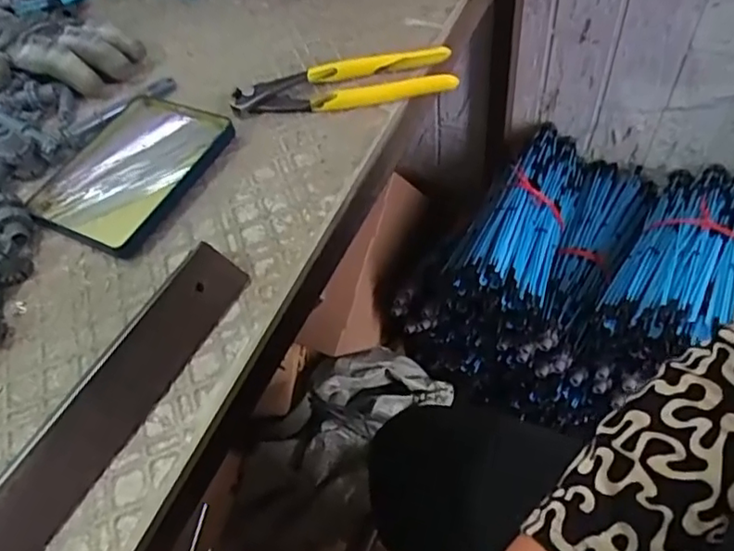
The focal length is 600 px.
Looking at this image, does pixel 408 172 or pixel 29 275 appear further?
pixel 408 172

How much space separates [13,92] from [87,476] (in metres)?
0.324

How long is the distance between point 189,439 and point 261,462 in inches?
23.89

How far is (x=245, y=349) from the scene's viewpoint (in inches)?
13.46

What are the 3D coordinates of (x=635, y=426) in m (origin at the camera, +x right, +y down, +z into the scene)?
(0.139, 0.078, 0.312)

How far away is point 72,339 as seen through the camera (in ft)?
1.170

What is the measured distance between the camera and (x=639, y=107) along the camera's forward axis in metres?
0.788

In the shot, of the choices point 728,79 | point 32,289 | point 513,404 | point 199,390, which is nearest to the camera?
point 199,390

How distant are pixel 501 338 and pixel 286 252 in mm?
482

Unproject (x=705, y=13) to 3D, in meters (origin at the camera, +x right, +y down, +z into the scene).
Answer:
(0.371, -0.287, 0.660)

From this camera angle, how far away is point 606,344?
0.718 metres

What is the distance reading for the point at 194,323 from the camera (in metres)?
0.346

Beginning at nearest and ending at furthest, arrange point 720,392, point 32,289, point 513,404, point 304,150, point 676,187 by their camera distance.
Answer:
point 720,392
point 32,289
point 304,150
point 676,187
point 513,404

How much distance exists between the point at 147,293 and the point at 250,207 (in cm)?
8.6

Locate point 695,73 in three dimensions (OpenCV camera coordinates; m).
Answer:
(0.396, -0.243, 0.726)

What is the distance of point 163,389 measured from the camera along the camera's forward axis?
0.331 meters

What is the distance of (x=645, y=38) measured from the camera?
0.715 metres

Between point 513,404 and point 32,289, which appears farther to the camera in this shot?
point 513,404

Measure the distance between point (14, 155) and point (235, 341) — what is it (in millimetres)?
227

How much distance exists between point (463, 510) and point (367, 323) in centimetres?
32.9

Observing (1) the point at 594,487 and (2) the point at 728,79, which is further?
(2) the point at 728,79

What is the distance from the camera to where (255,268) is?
372mm

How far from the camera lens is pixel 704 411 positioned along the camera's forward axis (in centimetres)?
29.7
